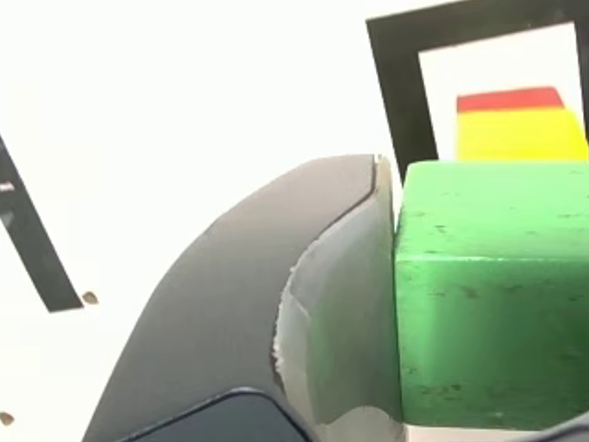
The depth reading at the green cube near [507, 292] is 10.6 centimeters.
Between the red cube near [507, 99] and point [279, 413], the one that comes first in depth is point [279, 413].
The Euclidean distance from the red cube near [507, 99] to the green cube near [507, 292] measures 18.2 centimeters.
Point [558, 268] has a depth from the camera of 10.3 centimeters.
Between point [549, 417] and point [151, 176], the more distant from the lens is point [151, 176].
